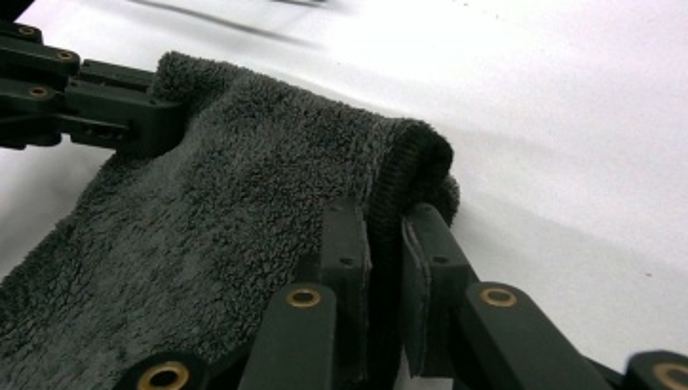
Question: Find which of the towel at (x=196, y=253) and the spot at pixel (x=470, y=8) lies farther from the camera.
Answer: spot at pixel (x=470, y=8)

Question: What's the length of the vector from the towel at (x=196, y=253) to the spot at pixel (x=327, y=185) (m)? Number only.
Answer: 0.040

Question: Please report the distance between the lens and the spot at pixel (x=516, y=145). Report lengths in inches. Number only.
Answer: 4.9

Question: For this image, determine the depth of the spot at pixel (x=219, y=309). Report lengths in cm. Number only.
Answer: 9.6

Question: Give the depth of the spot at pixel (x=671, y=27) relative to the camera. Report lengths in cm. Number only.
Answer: 12.4

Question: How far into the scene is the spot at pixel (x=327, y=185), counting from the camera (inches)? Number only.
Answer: 4.2

